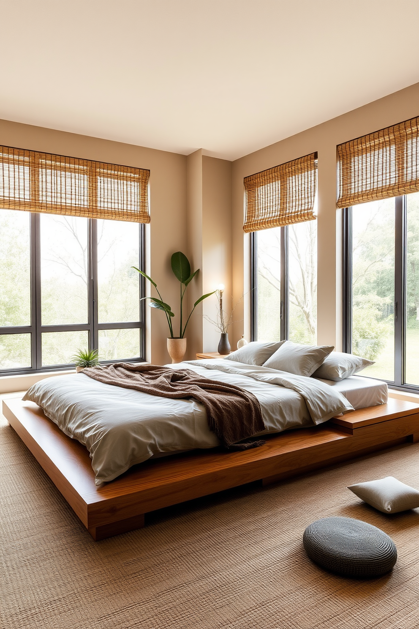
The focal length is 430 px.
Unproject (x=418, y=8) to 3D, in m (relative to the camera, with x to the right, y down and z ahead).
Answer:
(1.40, -2.05, 2.88)

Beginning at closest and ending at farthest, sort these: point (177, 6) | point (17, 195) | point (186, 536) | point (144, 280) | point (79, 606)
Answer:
point (79, 606), point (186, 536), point (177, 6), point (17, 195), point (144, 280)

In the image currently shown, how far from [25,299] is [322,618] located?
15.0 feet

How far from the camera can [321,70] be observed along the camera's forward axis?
3.65 m

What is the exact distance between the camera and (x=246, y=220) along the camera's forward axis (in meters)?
5.81

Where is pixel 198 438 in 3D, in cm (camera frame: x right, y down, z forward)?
(-6, 71, 246)

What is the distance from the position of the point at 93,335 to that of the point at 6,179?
6.79 feet

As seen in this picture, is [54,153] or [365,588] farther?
[54,153]

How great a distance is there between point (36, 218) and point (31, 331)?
134 centimetres

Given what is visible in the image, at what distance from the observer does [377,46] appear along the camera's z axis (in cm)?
329

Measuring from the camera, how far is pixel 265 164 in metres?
5.50

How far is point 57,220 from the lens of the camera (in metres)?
5.28

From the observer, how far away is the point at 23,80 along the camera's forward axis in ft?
12.5

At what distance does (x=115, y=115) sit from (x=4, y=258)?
2.04m

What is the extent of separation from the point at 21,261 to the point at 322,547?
14.8ft

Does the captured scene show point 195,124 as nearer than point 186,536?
No

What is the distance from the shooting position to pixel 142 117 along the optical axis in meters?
4.64

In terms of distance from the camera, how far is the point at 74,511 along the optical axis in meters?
2.22

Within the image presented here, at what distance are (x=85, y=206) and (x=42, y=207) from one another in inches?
20.2

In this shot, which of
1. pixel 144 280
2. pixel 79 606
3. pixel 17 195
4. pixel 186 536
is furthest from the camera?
pixel 144 280

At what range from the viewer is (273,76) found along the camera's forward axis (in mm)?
3770

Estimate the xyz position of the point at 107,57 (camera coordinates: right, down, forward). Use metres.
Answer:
(-0.82, -2.07, 3.46)

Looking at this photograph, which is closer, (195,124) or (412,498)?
(412,498)
